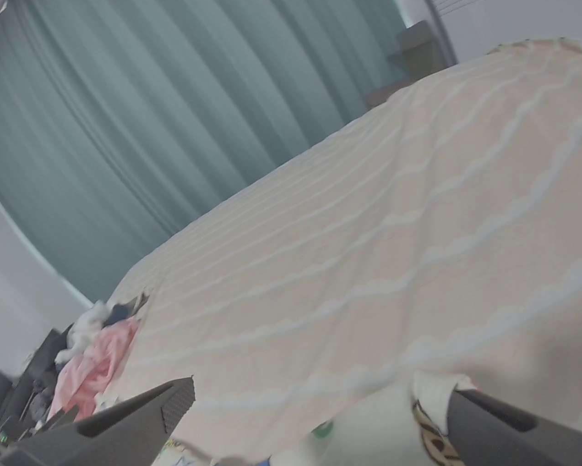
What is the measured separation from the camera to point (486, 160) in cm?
19.2

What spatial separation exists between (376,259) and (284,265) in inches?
5.79

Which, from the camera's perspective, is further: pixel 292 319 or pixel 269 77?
pixel 269 77

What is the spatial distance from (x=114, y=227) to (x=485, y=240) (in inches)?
78.39

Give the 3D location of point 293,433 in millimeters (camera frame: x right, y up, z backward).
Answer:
(1, -143, -135)

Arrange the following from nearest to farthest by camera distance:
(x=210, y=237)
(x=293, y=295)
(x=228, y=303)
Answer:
1. (x=293, y=295)
2. (x=228, y=303)
3. (x=210, y=237)

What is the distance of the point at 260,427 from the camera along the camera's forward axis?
15.4 cm

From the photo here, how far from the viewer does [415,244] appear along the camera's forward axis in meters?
0.207

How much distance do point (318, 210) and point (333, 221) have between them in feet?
0.221

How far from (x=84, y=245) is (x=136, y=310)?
1.675m

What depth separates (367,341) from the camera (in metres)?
0.167

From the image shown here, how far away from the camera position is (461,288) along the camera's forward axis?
145mm

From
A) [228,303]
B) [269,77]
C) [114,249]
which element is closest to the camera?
[228,303]

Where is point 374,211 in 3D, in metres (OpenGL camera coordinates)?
(0.105, 0.028, -0.291)

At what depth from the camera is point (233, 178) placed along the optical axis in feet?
4.320

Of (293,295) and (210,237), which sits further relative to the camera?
(210,237)

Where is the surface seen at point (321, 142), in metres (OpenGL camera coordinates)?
(0.114, 0.342, -0.874)

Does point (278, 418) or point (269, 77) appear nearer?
point (278, 418)

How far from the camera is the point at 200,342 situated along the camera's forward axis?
305 mm

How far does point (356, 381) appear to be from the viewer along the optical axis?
0.469 ft

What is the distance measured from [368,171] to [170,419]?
15.99 inches

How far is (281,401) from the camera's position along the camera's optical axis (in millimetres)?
165

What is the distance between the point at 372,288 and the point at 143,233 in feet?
5.685
